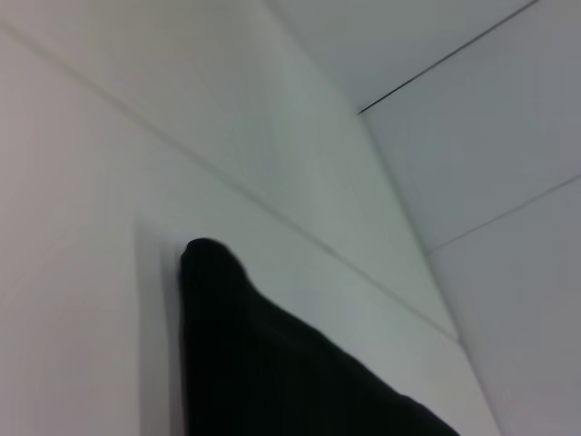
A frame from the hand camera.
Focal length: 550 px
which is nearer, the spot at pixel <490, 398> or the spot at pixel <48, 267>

the spot at pixel <48, 267>

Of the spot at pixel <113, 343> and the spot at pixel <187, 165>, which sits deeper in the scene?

the spot at pixel <187, 165>

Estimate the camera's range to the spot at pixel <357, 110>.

121.5 cm

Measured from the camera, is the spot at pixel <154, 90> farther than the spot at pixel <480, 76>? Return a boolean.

false

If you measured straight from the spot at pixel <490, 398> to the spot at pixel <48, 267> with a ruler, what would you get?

82.2 cm

